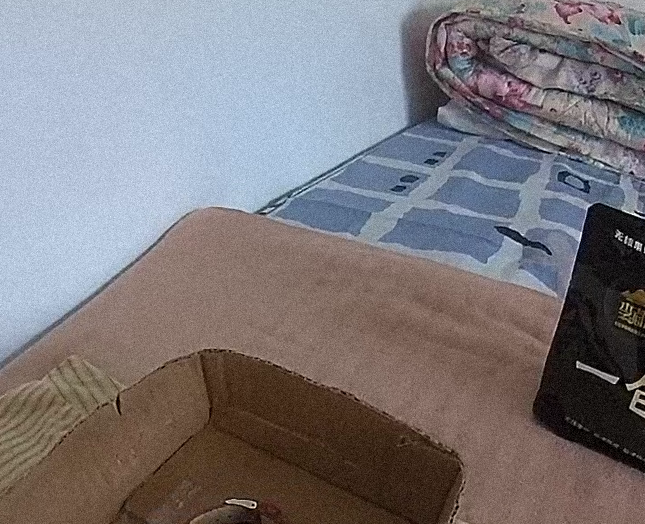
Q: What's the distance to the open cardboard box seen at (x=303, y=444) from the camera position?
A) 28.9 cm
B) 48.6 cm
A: A
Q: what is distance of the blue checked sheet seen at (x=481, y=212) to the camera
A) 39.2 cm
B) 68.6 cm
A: B
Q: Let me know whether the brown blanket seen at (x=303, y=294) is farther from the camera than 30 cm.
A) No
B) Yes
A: B
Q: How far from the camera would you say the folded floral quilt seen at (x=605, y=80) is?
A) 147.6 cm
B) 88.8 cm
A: B
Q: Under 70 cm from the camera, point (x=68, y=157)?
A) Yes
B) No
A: A
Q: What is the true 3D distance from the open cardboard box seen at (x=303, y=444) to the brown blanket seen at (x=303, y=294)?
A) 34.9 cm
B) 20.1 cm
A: B
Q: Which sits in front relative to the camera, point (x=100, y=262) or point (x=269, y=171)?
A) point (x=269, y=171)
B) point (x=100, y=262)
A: B
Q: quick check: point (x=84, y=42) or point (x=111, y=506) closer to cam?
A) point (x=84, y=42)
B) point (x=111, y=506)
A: B
